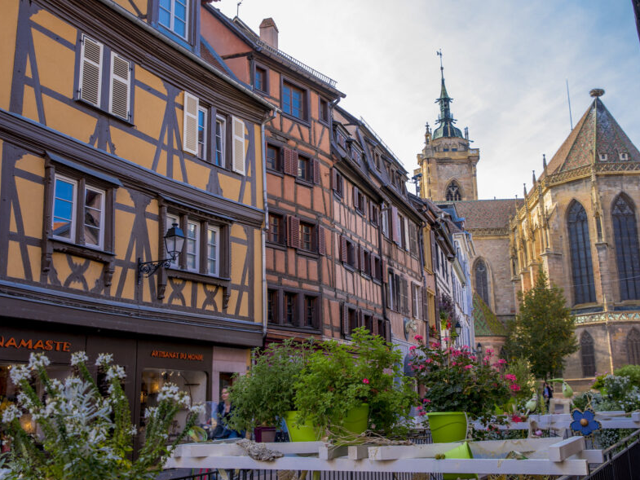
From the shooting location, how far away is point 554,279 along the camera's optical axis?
208 feet

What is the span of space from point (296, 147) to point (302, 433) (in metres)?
14.9

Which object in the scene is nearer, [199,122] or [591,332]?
[199,122]

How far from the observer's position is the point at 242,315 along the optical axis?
1553cm

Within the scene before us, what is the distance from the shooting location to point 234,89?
53.4ft

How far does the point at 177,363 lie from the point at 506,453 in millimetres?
9545

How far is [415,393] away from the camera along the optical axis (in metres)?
6.82

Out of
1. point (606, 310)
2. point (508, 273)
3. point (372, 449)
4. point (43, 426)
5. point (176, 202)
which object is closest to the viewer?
point (43, 426)

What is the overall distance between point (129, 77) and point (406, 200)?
1854 centimetres

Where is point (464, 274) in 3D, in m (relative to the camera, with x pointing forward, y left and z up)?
(53.13, -10.48, -2.48)

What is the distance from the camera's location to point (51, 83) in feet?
38.3

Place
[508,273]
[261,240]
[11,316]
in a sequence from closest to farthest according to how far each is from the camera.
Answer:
1. [11,316]
2. [261,240]
3. [508,273]

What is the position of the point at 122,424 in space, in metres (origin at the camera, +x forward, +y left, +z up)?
(3.60, 0.97, -0.91)

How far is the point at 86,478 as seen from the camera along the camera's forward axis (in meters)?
3.26

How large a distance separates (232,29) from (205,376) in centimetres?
978

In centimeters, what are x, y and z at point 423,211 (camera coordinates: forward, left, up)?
(3319, -470, 130)

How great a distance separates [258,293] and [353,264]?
23.6 feet

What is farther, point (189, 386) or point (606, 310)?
point (606, 310)

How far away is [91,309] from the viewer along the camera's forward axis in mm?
11725

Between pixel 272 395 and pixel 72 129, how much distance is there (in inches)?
285

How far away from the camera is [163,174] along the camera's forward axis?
45.3ft

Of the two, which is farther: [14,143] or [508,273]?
[508,273]

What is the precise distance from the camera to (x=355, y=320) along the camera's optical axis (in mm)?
22784
